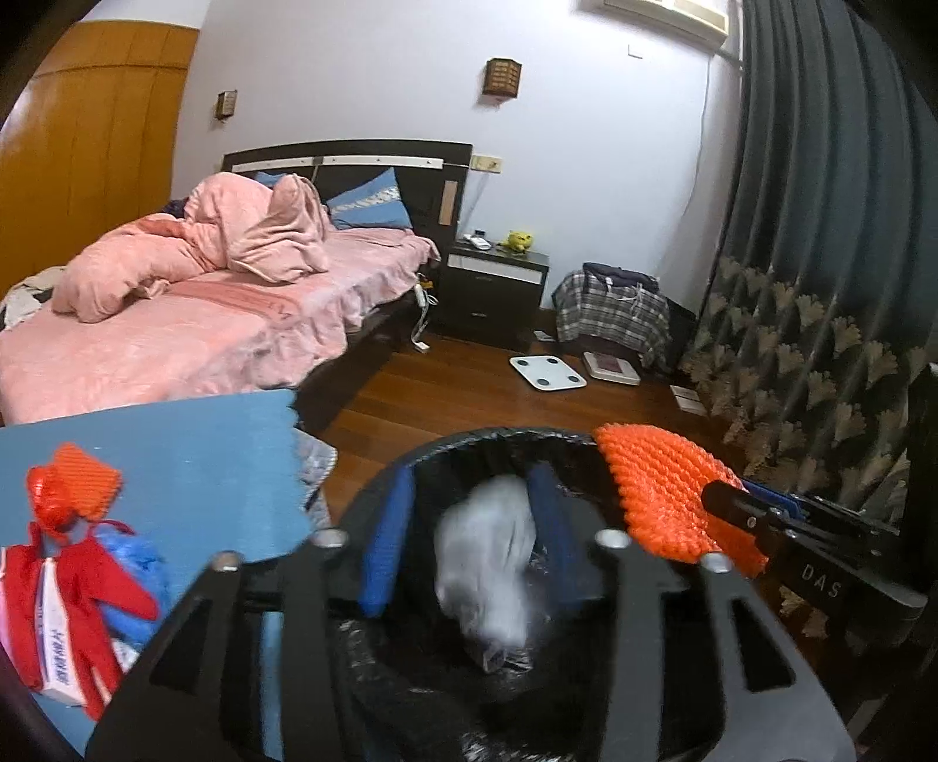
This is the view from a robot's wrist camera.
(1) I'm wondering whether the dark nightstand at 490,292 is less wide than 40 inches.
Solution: yes
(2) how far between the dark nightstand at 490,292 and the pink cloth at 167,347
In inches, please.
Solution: 56 inches
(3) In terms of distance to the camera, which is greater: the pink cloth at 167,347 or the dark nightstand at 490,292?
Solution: the dark nightstand
